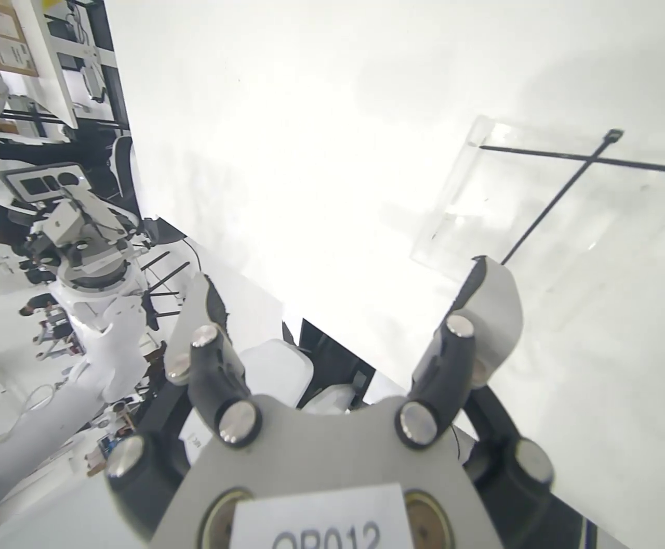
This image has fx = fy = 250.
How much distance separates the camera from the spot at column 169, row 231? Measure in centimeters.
160.8
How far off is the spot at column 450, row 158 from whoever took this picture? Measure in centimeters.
17.4
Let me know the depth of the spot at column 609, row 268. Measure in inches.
5.6
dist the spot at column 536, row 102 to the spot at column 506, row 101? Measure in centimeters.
1.5
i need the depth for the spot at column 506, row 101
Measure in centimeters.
14.7
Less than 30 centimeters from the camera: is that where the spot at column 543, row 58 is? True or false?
true
